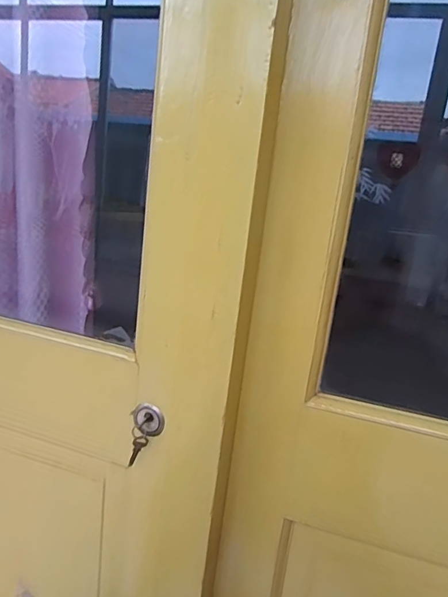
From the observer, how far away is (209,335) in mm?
470

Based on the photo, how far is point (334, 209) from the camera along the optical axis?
1.522 feet

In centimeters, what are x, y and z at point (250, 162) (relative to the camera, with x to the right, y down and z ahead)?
(2.6, -13.1, 42.7)

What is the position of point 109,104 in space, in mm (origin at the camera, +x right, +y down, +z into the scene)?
(-216, -366, 847)

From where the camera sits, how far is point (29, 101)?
78.7 cm

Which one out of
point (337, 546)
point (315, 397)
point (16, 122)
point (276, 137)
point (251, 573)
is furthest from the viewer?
point (337, 546)

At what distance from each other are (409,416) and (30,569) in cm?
85.4

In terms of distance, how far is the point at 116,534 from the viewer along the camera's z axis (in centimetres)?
68.6

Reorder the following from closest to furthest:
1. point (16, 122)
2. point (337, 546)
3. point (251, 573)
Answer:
point (251, 573) < point (16, 122) < point (337, 546)

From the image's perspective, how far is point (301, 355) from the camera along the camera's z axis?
500 millimetres

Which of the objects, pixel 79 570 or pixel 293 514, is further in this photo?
pixel 79 570

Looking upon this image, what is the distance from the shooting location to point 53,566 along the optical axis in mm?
924

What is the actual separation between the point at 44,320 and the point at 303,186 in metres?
0.634

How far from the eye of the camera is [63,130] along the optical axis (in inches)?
32.59

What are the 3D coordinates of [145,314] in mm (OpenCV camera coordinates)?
(-100, 21, 563)

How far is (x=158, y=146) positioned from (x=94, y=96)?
40.7cm

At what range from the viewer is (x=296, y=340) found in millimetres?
498

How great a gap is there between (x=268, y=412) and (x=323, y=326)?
127mm

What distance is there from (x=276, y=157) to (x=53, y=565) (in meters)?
0.938

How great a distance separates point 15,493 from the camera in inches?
34.77

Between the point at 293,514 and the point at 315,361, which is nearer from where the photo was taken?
the point at 315,361

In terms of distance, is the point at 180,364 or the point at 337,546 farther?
the point at 337,546

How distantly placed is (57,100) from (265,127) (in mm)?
526
